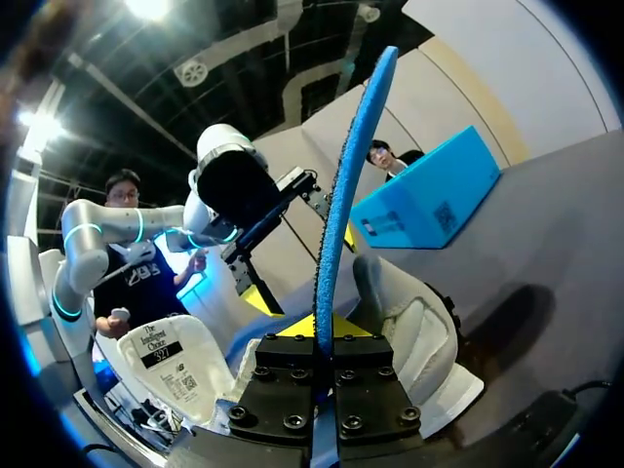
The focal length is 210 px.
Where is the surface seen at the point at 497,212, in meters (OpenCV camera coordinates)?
(0.291, -0.047, 0.254)

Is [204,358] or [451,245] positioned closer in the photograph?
[204,358]

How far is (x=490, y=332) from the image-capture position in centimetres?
11.5

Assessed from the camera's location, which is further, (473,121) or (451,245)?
(473,121)

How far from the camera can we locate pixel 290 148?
176.7 cm

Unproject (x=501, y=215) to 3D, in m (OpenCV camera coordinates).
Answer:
(0.279, -0.038, 0.235)

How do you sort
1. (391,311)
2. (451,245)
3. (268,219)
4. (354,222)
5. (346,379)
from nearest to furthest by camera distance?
1. (346,379)
2. (391,311)
3. (268,219)
4. (451,245)
5. (354,222)

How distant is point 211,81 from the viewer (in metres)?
2.477

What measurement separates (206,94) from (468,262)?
447.9 cm

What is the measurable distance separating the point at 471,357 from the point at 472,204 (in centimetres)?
31.8

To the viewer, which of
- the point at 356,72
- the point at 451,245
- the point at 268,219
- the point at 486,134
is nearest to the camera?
the point at 268,219

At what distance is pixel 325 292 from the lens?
0.082m

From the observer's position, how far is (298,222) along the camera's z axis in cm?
164.3

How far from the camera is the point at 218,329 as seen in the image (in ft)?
5.581

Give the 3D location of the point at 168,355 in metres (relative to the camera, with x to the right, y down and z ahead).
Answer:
(-0.112, 0.083, 0.097)

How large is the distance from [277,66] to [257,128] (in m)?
1.865

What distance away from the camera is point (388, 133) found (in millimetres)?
1728

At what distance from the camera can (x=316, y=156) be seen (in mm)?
1853

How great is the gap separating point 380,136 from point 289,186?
1.901 meters

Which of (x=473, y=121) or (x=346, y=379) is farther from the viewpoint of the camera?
(x=473, y=121)

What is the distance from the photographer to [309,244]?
5.390 ft

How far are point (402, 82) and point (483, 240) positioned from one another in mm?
2097

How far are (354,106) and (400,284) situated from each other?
2113 millimetres
